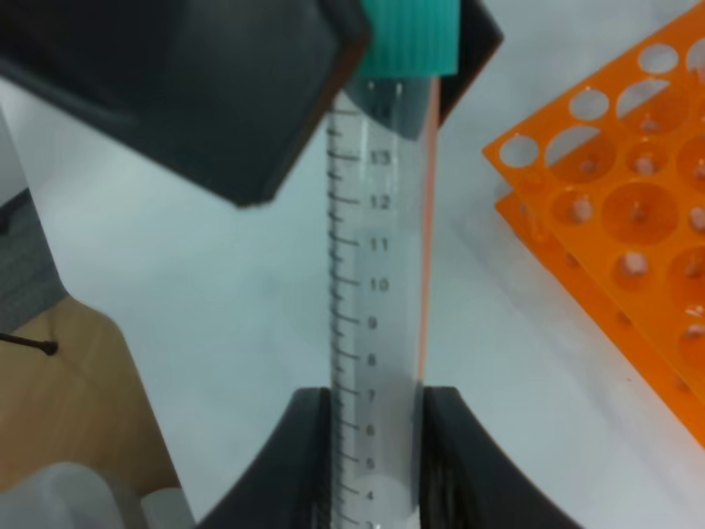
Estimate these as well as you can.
camera depth of pixel (676, 407): 28.0 centimeters
pixel (156, 454) depth (from camera): 141.5 centimeters
farthest of pixel (56, 165) and pixel (311, 359): pixel (56, 165)
pixel (676, 407) to pixel (56, 165) dist: 40.3 centimeters
pixel (41, 174) to pixel (250, 435) depth separation: 12.2 centimeters
real distance pixel (311, 359) to pixel (41, 174): 25.1 centimeters
pixel (550, 357) distance from viewpoint: 31.1 centimeters
